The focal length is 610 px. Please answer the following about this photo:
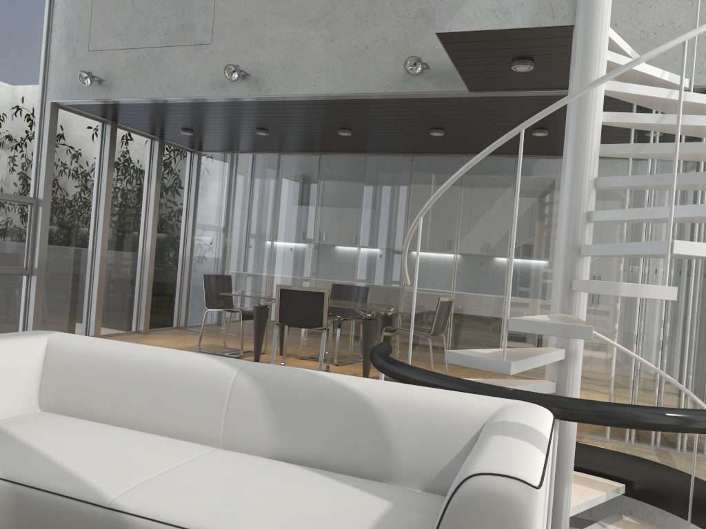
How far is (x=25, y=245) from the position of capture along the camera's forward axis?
662cm

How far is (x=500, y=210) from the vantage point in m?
7.64

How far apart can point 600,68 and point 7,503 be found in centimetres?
354

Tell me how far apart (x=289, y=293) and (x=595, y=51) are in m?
3.67

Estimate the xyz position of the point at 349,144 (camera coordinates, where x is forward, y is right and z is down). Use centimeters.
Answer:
(772, -5, -152)

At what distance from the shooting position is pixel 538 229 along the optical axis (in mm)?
7496

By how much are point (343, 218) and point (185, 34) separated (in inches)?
128

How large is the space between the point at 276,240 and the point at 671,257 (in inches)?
251

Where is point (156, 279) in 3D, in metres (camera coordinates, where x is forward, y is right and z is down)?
(8.73, -2.80, 0.22)

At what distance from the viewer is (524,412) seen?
7.02 feet

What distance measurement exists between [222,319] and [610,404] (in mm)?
7124

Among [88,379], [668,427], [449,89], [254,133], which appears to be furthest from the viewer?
[254,133]

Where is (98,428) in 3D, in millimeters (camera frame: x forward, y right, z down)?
(2646, -1103, 709)

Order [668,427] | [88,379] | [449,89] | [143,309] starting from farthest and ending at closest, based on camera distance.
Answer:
[143,309]
[449,89]
[88,379]
[668,427]

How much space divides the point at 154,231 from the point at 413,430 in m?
6.90

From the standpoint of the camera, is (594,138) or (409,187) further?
(409,187)

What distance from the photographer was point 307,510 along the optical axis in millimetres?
1949

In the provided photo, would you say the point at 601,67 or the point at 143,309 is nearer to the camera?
the point at 601,67

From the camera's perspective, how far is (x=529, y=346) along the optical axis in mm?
7493

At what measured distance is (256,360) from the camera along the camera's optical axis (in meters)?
6.90

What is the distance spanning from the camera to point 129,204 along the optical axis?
8.08 m

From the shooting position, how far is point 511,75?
4.58 metres
